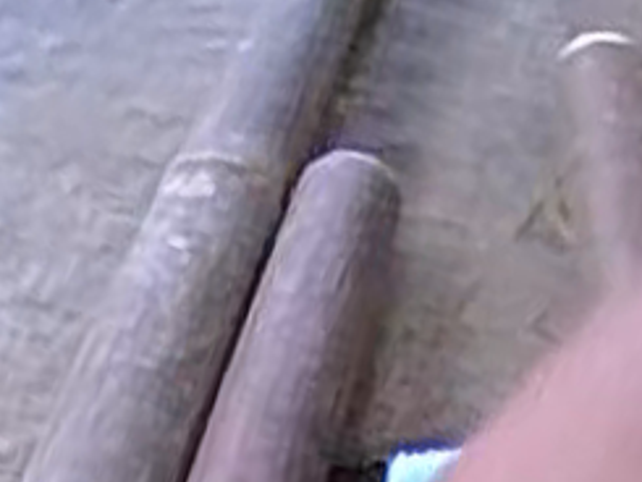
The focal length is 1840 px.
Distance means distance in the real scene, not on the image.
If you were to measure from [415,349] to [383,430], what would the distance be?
0.268 feet

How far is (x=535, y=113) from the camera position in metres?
1.23

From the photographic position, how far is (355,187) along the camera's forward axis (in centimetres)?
107.4

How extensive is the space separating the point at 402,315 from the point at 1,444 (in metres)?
0.23

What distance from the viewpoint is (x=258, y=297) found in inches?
37.76

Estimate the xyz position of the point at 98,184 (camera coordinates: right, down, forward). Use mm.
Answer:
(-141, -36, 1159)

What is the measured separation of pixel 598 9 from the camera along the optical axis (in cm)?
131.2

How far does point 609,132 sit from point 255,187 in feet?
0.74

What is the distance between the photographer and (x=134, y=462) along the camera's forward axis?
0.87 m

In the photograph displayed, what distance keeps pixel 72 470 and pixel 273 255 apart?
191 millimetres

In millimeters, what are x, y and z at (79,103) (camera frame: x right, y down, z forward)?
(-162, -92, 1235)

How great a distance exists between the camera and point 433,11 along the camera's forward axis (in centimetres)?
130.6

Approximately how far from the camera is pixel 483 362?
105.3 centimetres

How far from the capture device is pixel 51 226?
1.12 metres

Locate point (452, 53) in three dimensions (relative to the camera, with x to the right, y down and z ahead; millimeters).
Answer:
(88, -126, 1261)

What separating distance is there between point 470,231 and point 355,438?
0.23 metres

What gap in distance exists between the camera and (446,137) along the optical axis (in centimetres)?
120.6

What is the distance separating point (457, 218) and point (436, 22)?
8.44 inches
